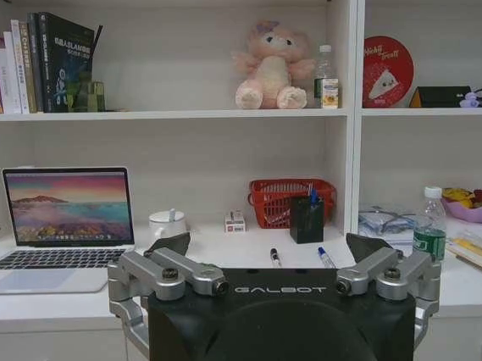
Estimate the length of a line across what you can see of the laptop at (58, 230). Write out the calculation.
Real span ≈ 30.4 cm
Edges: (13, 231), (132, 229)
Span in pixels = sqrt((132 - 13)^2 + (231 - 229)^2) = 119 px
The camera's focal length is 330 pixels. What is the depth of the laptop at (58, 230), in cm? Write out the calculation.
Distance from the camera = focal length * real span / span in pixels = 330 * 30.4 / 119 = 84.3 cm
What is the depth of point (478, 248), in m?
0.80
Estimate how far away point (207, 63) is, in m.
1.07
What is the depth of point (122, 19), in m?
1.04
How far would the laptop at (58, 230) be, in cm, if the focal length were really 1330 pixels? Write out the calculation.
Distance from the camera = focal length * real span / span in pixels = 1330 * 30.4 / 119 = 339.8 cm
